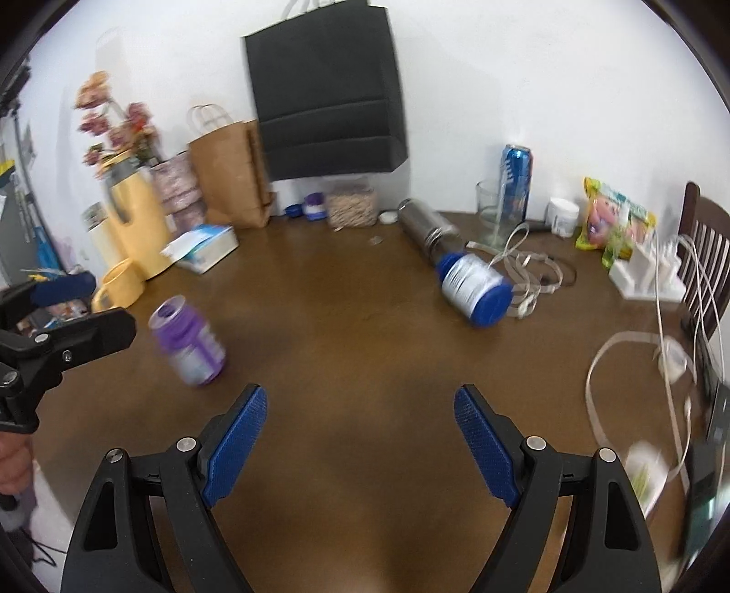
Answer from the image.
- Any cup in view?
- yep
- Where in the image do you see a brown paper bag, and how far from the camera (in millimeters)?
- (x=228, y=171), 580 mm
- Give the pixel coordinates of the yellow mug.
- (x=119, y=283)
